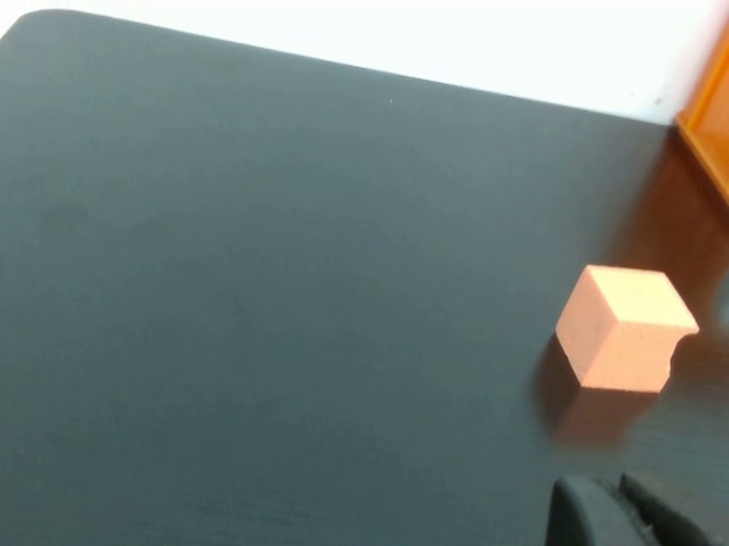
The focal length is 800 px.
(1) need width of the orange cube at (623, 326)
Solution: Best guess: 5.3 cm.
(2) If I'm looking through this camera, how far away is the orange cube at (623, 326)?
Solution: It's about 31.8 cm away.
